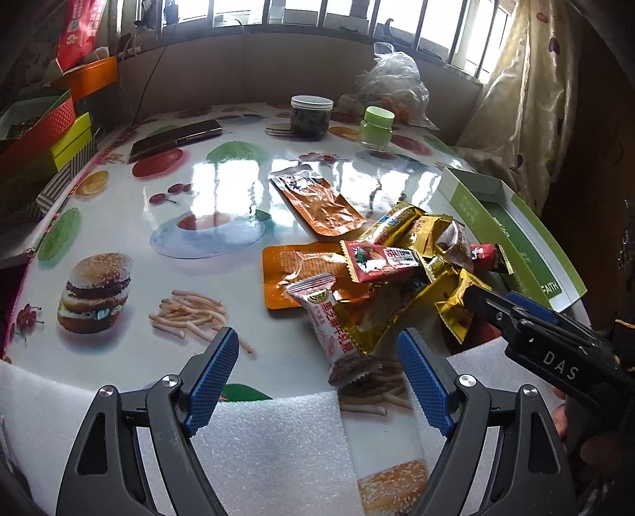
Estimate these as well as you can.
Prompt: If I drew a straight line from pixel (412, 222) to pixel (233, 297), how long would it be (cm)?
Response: About 17.4 cm

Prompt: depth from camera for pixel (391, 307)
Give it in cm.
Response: About 14.7 cm

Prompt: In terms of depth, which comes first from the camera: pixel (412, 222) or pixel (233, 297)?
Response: Pixel (233, 297)

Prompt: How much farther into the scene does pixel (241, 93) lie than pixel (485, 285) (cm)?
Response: About 28.8 cm

